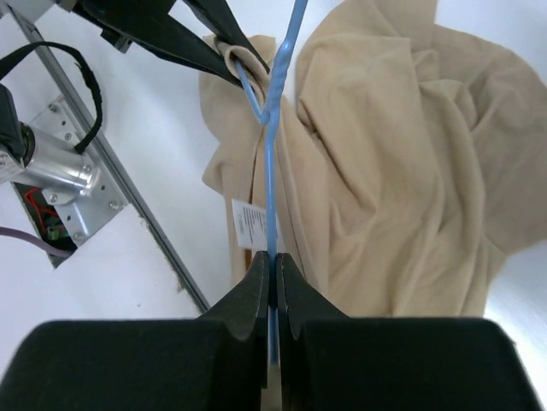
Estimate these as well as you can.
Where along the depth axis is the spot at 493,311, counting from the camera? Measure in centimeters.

Looks like 30.7 cm.

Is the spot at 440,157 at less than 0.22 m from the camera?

nope

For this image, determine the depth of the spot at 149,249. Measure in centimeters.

It's roughly 39.5 cm from the lens.

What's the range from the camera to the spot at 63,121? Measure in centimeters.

I'd say 44.9 cm.

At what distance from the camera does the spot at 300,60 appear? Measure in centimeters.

Maybe 37.7 cm.

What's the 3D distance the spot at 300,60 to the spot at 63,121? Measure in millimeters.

approx 327 mm

